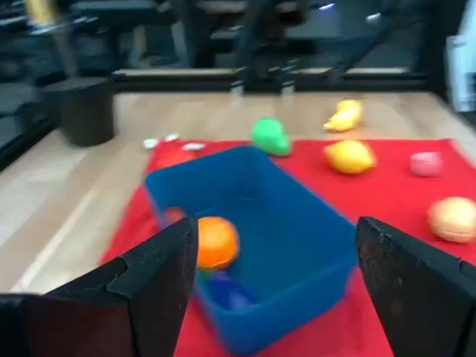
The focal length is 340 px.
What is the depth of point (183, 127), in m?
0.571
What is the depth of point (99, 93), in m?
0.482
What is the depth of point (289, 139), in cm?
51.8
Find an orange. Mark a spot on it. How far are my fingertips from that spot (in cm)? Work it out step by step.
Where the fingertips would meet: pixel (278, 233), depth ≈ 11.0 cm
Orange: pixel (218, 234), depth ≈ 28.8 cm
Ahead = object depth - fingertip depth = 28.8 - 11.0 = 17.8 cm
Right of the fingertips ≈ -3.5 cm
Down from the fingertips ≈ 3.3 cm
Total distance = sqrt(ahead^2 + right^2 + down^2) = sqrt(17.8^2 + (-3.5)^2 + 3.3^2) = 18.4 cm
